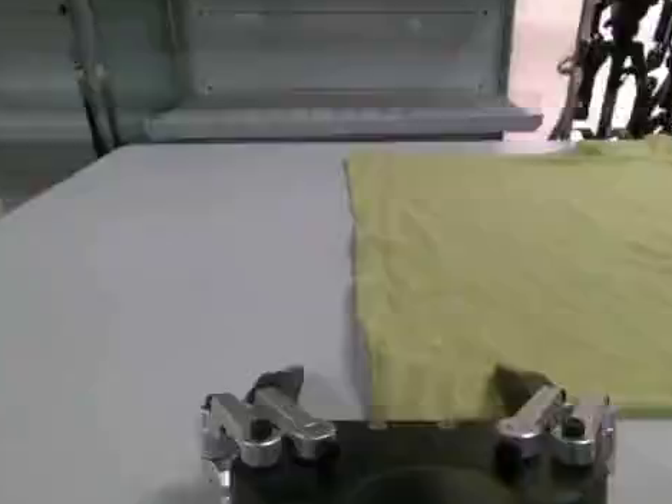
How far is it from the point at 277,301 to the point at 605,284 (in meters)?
0.21

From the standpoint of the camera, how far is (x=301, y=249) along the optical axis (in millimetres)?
348

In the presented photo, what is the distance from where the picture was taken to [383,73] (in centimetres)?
137.6

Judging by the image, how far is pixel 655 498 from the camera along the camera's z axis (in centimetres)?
15.7

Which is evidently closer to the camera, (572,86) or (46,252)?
(46,252)

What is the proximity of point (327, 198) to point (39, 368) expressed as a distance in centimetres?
26.7

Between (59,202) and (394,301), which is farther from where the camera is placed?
(59,202)

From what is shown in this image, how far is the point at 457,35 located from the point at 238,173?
1068mm

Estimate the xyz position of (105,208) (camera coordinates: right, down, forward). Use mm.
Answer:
(-203, -38, 436)

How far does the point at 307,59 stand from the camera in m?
1.36

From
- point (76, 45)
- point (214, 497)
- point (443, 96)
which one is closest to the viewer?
point (214, 497)

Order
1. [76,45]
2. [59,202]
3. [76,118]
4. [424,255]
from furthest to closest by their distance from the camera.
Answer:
[76,118]
[76,45]
[59,202]
[424,255]

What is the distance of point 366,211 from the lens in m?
0.41

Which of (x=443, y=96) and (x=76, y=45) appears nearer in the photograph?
(x=76, y=45)

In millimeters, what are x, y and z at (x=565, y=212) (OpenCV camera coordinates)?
(199, -34, 396)

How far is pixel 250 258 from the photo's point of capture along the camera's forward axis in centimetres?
33.9

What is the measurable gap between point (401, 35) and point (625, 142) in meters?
0.90

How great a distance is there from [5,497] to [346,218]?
28.2 centimetres

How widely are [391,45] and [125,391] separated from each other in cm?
131.9

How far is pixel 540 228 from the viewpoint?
1.202 feet

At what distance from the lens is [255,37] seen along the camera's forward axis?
1.34 meters

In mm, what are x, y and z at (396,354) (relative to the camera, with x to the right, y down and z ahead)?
(31, 52, 235)

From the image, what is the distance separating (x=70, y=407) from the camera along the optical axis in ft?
0.70
